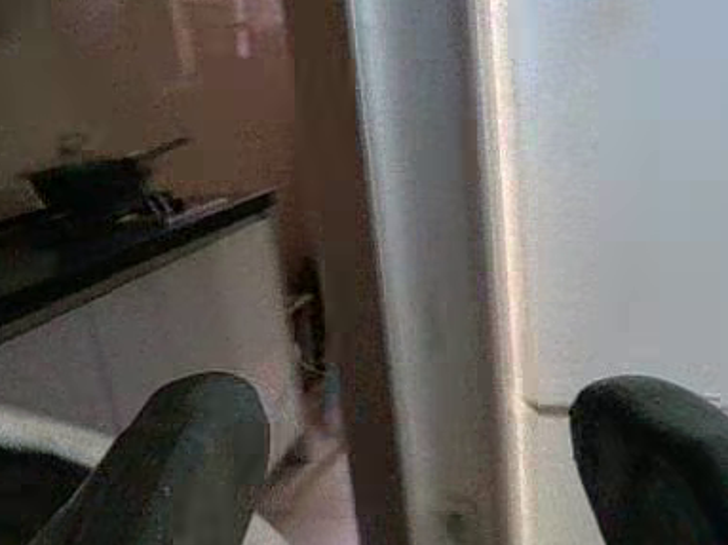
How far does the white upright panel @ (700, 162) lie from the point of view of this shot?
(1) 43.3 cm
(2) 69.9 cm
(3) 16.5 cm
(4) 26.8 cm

(4)

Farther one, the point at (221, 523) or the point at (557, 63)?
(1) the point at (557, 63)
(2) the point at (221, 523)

(1)

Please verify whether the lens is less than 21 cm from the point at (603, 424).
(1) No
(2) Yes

(2)

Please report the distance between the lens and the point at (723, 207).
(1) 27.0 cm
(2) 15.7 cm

(1)

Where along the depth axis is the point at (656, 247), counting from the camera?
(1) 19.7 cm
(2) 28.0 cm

(2)

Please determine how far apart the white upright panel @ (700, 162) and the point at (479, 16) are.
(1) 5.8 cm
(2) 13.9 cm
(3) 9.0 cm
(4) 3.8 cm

(3)

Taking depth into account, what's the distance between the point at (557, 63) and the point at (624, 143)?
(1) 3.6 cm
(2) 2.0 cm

(1)

